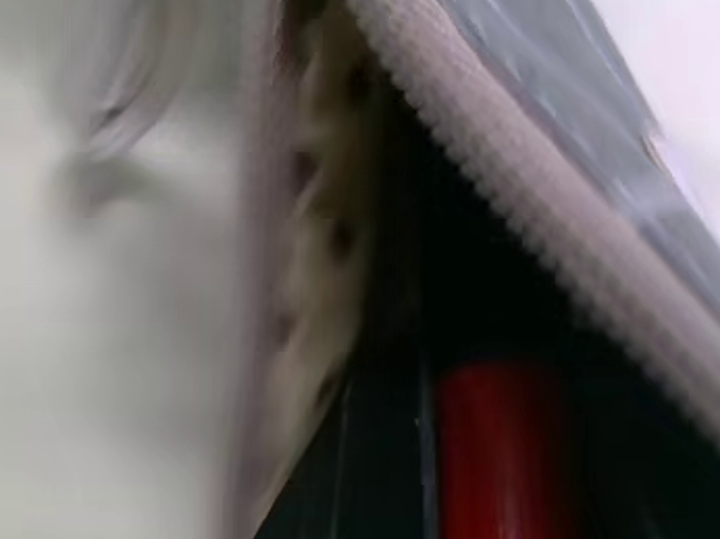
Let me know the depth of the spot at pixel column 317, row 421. I'd estimate 7.5cm.
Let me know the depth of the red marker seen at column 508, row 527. I'd estimate 6.5cm.
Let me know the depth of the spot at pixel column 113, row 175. I'd estimate 11.9cm.
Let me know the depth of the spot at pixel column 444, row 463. I'd estimate 7.0cm.
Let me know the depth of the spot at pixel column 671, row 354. I'd estimate 6.0cm.
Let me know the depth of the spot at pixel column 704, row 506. I'd estimate 5.8cm.
